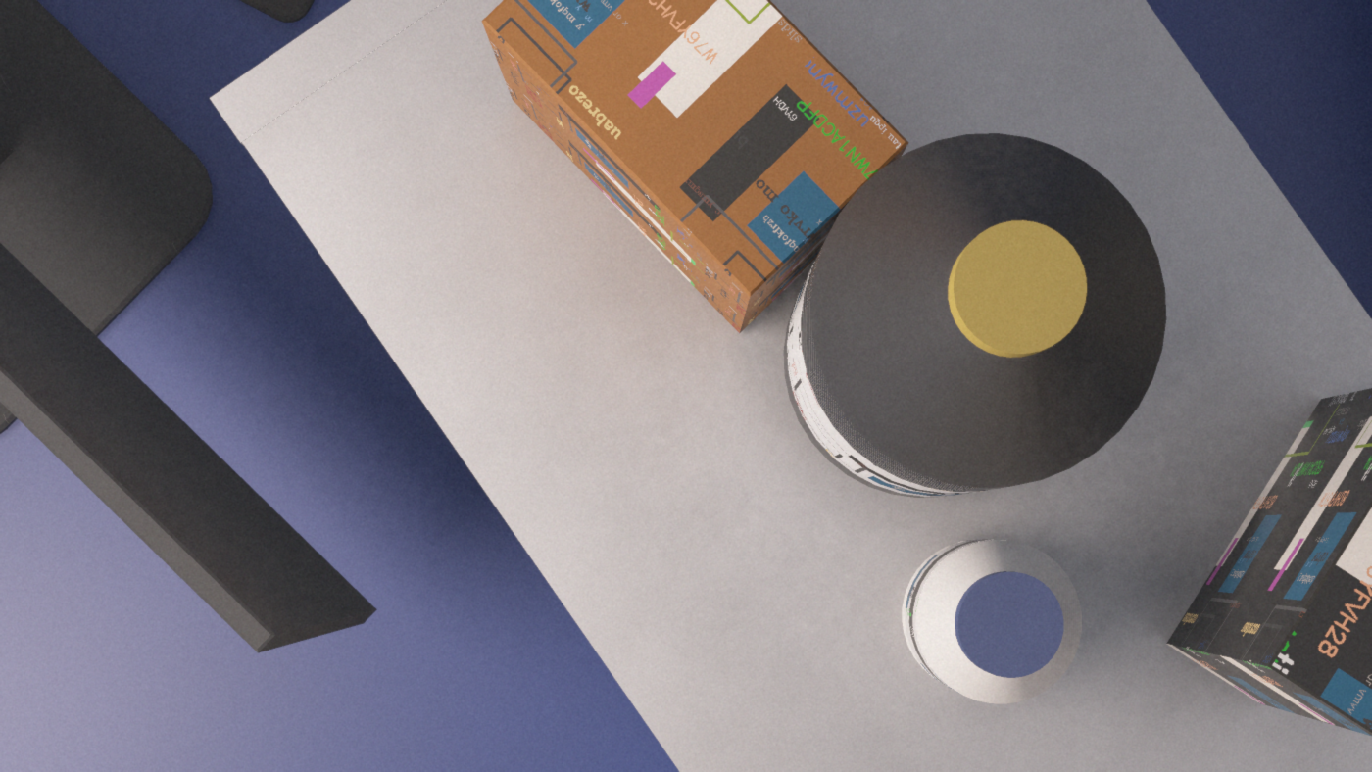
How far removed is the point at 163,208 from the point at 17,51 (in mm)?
95

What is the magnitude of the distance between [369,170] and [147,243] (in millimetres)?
443

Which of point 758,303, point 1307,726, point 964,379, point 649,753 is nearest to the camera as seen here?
point 964,379

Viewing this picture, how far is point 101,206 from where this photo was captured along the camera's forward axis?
1.505 meters

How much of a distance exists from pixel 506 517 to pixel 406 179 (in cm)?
11.1

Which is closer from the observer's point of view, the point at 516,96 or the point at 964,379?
the point at 964,379

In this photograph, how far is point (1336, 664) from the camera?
889mm

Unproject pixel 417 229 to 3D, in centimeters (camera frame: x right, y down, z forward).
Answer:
(-8.5, -4.9, 108.2)

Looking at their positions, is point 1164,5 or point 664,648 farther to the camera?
point 1164,5

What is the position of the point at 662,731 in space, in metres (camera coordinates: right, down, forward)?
(-0.007, 0.108, 1.075)

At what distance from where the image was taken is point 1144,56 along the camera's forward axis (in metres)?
1.085

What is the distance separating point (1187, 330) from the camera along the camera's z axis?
1.081 metres

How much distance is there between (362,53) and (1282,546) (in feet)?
1.078

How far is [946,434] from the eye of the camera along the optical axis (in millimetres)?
828

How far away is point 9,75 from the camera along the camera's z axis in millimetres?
1507

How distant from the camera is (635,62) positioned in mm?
915

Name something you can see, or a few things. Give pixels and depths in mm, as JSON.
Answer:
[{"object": "box", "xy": [700, 129], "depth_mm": 914}]

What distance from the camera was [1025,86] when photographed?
1.084m
